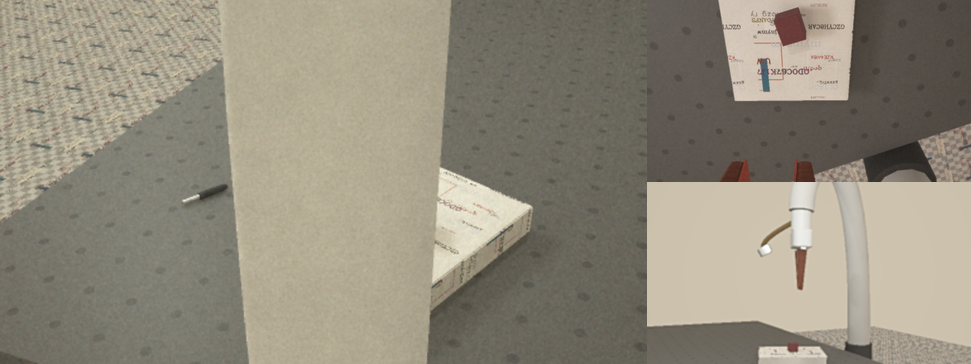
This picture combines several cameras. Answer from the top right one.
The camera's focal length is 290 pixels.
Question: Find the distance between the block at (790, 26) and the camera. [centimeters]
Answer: 24.3 centimeters

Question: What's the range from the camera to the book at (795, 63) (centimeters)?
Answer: 28.6 centimeters

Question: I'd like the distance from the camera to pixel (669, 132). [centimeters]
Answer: 36.2 centimeters

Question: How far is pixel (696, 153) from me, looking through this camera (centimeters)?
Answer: 37.9 centimeters

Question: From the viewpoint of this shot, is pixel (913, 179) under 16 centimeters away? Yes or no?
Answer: no

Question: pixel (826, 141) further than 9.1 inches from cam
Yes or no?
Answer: yes

